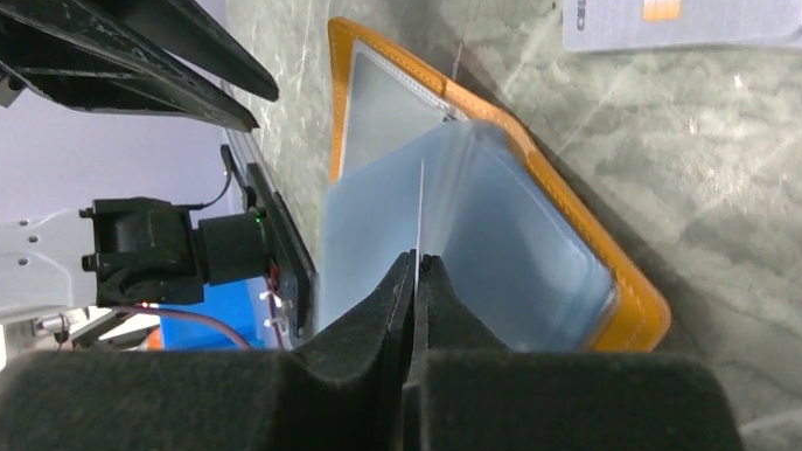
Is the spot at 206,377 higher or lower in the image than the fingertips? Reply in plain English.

The spot at 206,377 is lower in the image.

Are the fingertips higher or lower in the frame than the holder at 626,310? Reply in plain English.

The fingertips are higher in the frame.

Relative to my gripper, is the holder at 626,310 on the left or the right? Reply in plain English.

For the holder at 626,310, it's right.

